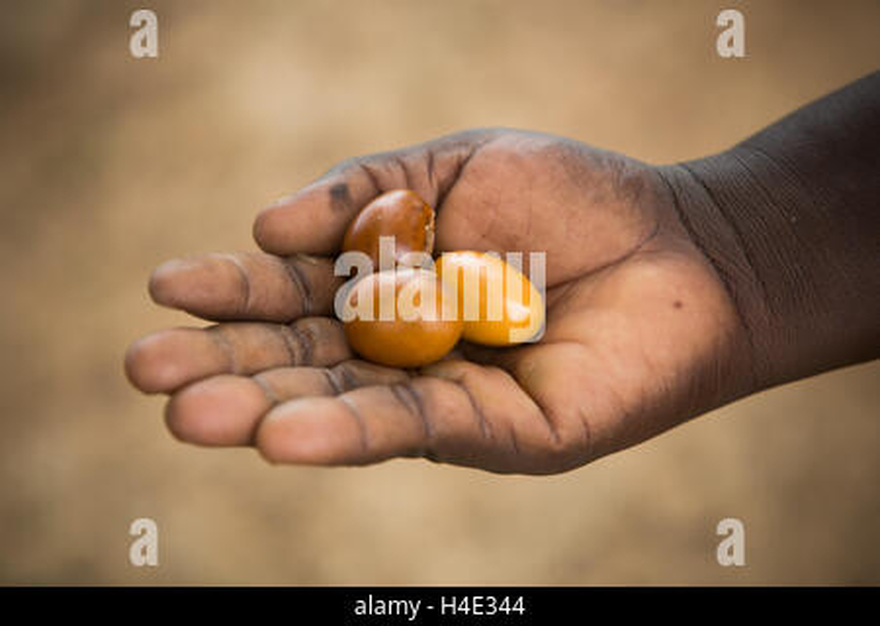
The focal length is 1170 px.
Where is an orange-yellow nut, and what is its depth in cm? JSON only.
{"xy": [403, 321], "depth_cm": 29.7}
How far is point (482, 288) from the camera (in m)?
0.32
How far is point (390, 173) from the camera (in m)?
0.35
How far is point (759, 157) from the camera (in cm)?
37.7
